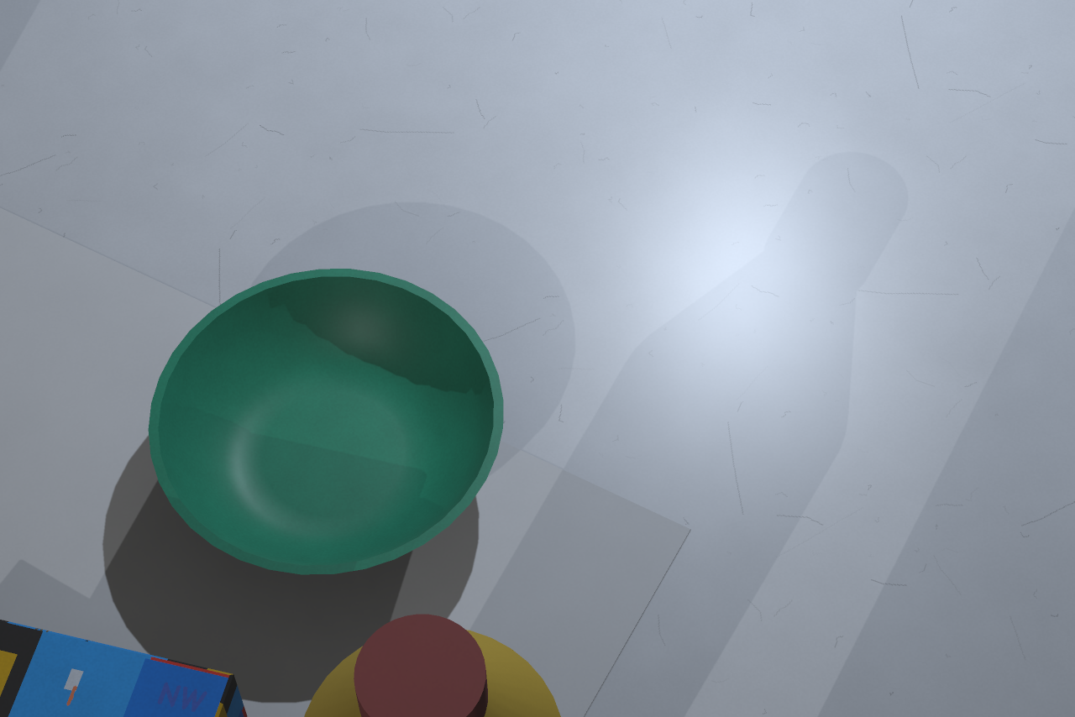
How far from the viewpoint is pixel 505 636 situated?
673 mm

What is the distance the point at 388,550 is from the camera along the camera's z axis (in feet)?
2.19

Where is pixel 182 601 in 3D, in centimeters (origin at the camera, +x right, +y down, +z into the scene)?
(-10.7, 7.3, 68.1)

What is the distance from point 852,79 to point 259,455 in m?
0.25

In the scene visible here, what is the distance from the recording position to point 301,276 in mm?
710

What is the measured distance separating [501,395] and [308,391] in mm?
68

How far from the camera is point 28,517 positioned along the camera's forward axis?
69.7cm

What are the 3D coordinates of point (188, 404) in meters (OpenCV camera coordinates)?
(-0.108, 0.014, 0.697)

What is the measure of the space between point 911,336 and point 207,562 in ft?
0.77

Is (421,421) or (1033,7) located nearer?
(421,421)

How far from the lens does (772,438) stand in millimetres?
708

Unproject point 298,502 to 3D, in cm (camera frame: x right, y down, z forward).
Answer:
(-7.3, 4.4, 69.4)

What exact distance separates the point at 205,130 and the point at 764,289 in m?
0.20

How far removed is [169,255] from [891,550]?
256mm

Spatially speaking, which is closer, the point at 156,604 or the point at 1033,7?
the point at 156,604

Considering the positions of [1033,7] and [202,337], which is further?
[1033,7]

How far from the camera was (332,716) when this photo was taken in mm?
538

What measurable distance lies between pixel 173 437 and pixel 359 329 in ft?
0.23

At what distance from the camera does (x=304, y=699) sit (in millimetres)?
664

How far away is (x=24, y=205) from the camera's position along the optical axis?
2.498ft

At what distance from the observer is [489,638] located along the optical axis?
0.56 meters
